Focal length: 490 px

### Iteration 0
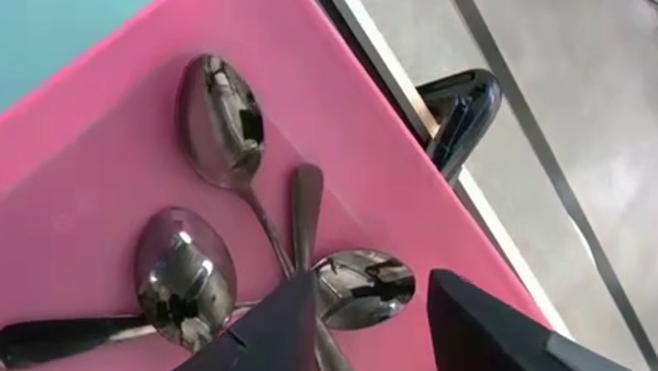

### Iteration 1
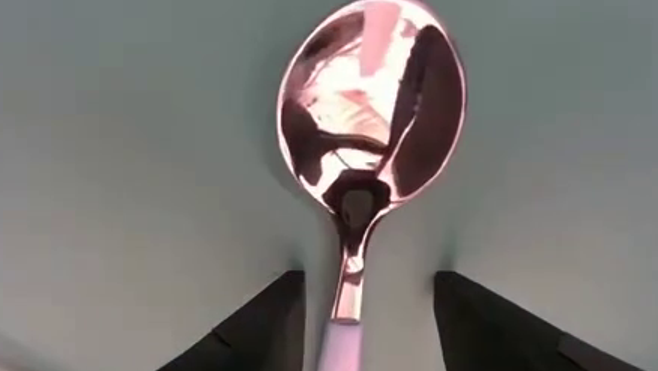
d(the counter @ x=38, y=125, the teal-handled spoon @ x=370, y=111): 63 millimetres
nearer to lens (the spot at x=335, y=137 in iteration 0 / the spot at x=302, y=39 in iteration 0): the spot at x=302, y=39 in iteration 0
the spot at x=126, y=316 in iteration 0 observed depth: 189 millimetres
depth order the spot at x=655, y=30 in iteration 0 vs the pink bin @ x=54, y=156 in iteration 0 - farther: the spot at x=655, y=30 in iteration 0
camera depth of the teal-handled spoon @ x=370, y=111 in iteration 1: 87 millimetres
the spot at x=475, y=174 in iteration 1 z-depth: 93 millimetres
